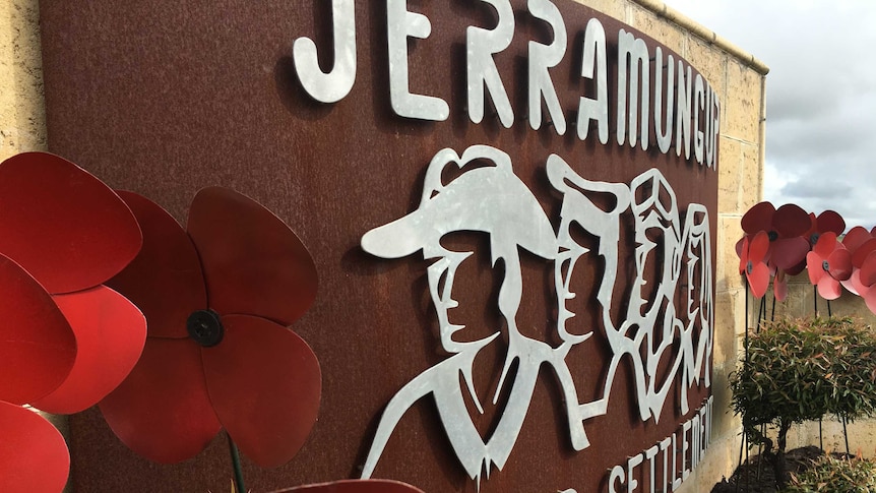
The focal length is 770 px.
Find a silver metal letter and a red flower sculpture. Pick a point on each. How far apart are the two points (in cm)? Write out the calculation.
Silver metal letter: at (599, 79), depth ≈ 194.4 cm
Red flower sculpture: at (217, 332), depth ≈ 98.6 cm
Difference across the image ≈ 86.9 cm
Depth difference = 194.4 − 98.6 = 95.8 cm
Distance = √(difference across the image² + depth difference²) = √(86.9² + 95.8²) = 129.3 cm
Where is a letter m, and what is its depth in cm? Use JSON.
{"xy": [632, 87], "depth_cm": 207.5}
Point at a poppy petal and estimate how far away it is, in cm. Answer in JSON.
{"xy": [264, 388], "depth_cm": 96.3}
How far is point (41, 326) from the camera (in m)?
0.82
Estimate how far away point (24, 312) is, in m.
0.82
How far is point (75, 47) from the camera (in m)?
1.24
